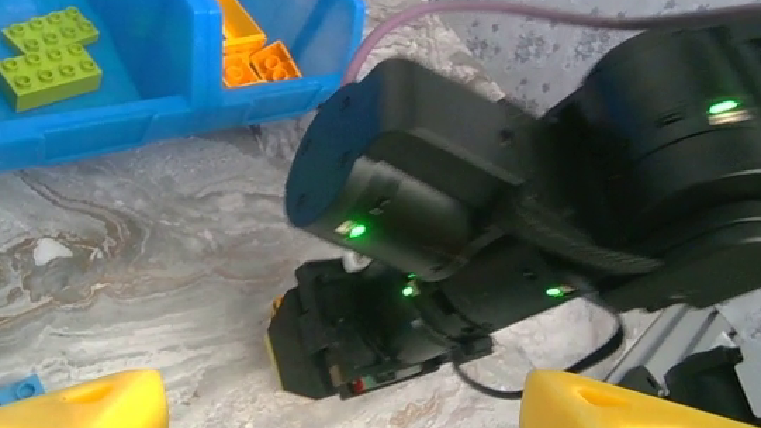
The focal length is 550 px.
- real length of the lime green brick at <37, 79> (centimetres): 6.6
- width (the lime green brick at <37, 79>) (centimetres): 3.5
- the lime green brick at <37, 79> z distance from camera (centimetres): 38.0
